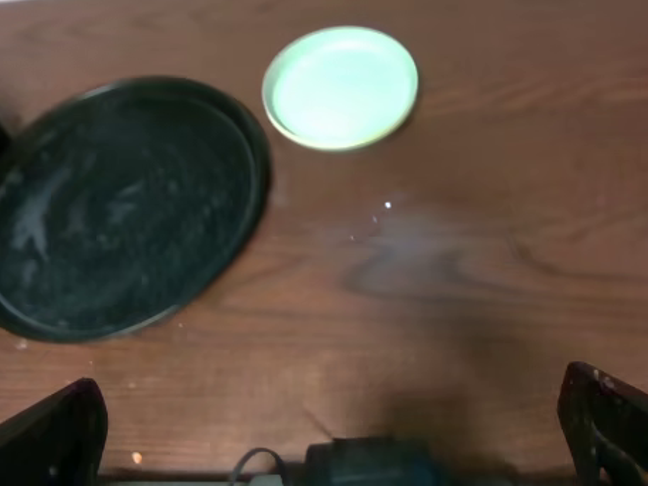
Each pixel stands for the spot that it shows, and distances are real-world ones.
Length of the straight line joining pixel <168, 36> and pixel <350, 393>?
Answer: Somewhere around 578 mm.
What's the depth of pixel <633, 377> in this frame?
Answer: Pixel <633, 377> sits about 380 mm away.
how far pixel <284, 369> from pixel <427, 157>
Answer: Best guess: 275 mm.
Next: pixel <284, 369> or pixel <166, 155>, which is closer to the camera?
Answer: Pixel <284, 369> is nearer.
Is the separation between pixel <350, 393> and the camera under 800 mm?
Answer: Yes.
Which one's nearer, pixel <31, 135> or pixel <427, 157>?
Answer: Looks like pixel <427, 157>.
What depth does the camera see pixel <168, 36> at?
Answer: Estimated at 677 mm.
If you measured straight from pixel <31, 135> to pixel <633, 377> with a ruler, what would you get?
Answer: approx 717 mm
